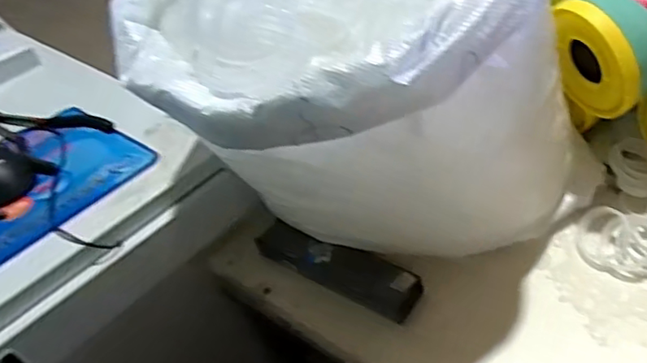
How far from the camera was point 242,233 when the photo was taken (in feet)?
2.333

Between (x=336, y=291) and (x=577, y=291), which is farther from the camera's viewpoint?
(x=336, y=291)

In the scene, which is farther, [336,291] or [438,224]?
[336,291]

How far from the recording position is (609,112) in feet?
1.842

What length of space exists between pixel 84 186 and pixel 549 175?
0.492 metres

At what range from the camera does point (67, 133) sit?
763 millimetres

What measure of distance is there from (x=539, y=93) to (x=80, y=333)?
49.5 cm

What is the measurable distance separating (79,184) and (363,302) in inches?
12.85

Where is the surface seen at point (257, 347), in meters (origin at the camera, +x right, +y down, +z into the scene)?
(-0.081, 0.227, 0.846)

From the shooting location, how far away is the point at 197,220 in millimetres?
677

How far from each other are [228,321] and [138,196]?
22.3 cm

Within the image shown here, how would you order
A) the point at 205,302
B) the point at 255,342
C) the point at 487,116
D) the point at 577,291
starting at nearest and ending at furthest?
1. the point at 487,116
2. the point at 577,291
3. the point at 205,302
4. the point at 255,342

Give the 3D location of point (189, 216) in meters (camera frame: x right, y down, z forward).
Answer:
(-0.134, 0.036, 0.670)

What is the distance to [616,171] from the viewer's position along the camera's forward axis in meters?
0.628

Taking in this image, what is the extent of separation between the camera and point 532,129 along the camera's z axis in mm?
507

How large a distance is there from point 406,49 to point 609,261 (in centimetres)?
37.4

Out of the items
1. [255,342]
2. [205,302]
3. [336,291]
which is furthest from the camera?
[255,342]

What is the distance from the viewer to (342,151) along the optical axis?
44.0 cm

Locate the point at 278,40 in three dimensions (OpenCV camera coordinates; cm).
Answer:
(-3.0, -10.8, 45.4)

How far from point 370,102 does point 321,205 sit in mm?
177

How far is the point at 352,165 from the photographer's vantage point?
1.519ft

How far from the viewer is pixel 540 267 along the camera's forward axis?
59.9 centimetres
